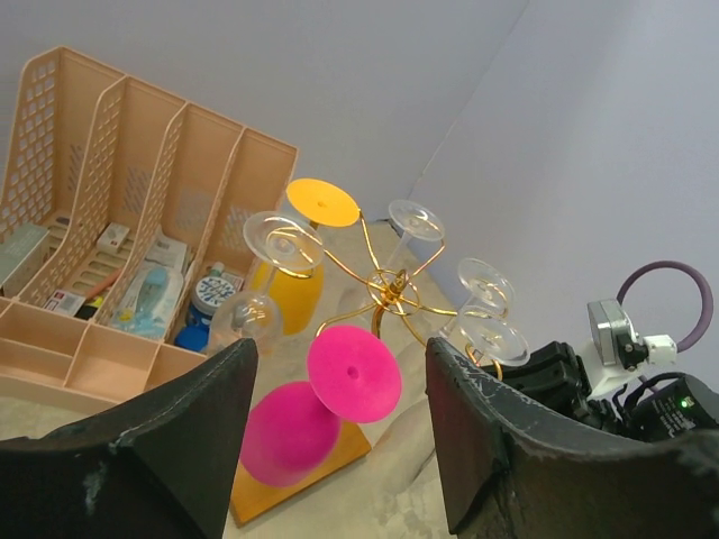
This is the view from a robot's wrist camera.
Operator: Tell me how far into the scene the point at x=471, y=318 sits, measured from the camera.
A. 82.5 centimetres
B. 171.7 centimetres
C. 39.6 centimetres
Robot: C.
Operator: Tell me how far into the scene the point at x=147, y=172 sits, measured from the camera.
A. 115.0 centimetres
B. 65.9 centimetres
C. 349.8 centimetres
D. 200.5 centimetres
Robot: B.
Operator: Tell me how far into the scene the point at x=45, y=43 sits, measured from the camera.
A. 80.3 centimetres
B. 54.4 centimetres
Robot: B.
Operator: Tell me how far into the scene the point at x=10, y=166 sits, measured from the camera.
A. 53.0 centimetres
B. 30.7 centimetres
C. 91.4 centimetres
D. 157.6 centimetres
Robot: A.
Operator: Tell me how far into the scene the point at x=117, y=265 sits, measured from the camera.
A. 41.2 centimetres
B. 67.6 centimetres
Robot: B.
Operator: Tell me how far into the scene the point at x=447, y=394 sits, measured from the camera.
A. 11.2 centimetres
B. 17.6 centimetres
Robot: A.
